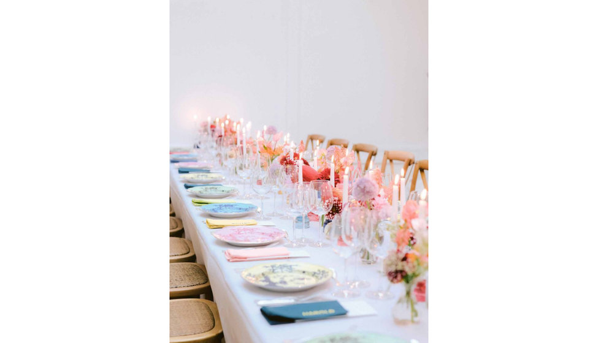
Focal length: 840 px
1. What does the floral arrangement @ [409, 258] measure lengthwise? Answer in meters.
Roughly 0.30 metres
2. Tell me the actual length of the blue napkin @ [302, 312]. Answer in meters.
Roughly 0.22 metres
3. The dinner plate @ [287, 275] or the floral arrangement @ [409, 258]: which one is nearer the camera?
The floral arrangement
